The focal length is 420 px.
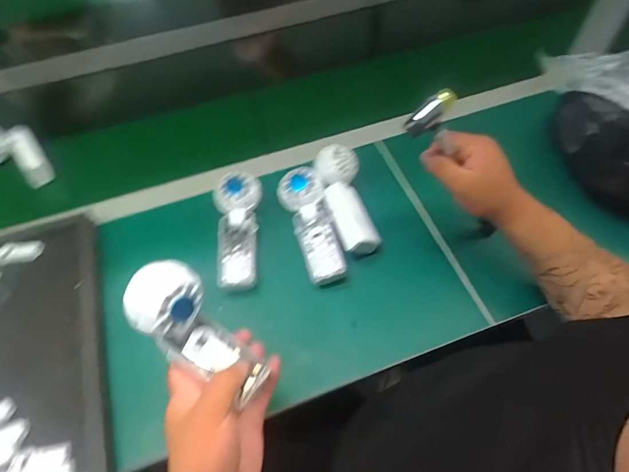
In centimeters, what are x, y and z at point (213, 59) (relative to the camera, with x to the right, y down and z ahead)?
(-21.4, -37.5, 89.4)

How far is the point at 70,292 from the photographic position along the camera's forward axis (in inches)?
22.75

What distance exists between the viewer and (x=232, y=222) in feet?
1.936

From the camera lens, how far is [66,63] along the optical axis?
1.062 metres

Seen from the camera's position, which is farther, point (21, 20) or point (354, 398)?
point (21, 20)

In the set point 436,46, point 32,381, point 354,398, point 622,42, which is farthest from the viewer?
point 436,46

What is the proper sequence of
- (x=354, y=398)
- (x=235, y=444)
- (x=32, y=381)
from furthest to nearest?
(x=32, y=381) → (x=354, y=398) → (x=235, y=444)

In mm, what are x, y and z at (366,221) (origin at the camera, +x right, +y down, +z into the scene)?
(75, -21, 603)

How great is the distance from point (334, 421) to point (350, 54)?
1122 mm

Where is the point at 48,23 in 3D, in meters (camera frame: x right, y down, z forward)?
(-0.950, -0.760, 1.498)

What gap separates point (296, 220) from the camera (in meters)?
0.592

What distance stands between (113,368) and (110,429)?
0.237 feet

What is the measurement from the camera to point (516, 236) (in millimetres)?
492

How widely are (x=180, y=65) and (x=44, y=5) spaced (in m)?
0.879

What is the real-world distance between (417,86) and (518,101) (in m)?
0.480

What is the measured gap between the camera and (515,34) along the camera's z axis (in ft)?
3.408

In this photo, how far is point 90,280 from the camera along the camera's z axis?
55.4cm

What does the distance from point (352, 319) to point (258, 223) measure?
0.188m

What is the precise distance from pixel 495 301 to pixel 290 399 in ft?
0.954

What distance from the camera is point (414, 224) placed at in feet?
2.065

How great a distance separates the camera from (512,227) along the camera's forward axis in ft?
1.610

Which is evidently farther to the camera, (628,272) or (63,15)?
(63,15)

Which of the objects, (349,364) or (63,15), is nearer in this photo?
(349,364)
